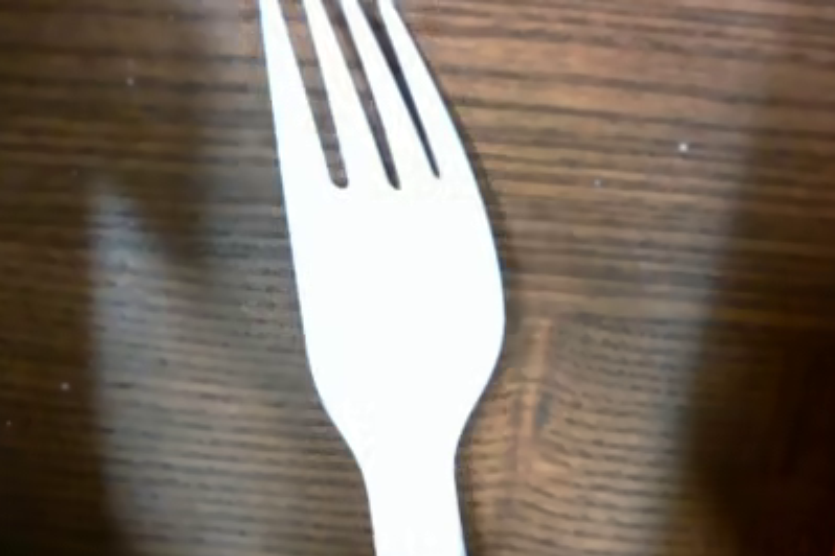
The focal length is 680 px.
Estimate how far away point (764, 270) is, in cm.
8.9
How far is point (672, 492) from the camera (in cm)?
9.5
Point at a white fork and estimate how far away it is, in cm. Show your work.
Position in the image: (390, 243)
Edge pixels: (317, 383), (497, 356)
Size in pixels = √((497 − 317)² + (383 − 356)²) = 182 px
Real size ≈ 2.4 cm
Distance = focal length × real size ÷ size in pixels = 680 × 2.4 ÷ 182 = 9.0 cm
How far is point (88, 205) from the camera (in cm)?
8.5
